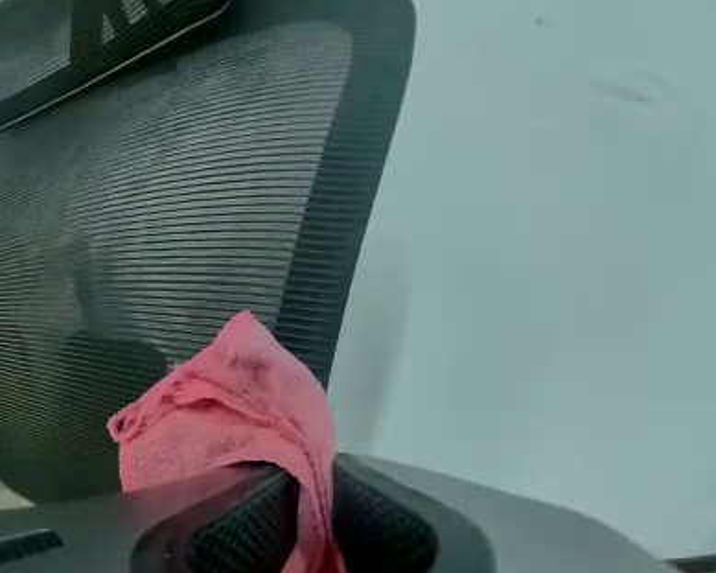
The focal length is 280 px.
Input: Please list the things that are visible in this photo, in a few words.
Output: Pink cloth, black mesh chair, gripper fingers, pale wall or surface
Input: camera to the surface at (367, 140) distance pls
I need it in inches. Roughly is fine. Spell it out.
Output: Five inches.
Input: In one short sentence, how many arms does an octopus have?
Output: An octopus has eight arms.
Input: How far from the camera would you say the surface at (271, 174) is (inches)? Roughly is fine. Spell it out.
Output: Six inches.
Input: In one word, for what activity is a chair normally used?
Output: Sitting
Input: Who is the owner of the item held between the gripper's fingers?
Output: The photo cannot show that.
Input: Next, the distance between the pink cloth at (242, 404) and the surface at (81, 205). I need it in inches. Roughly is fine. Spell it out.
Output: Eight inches.
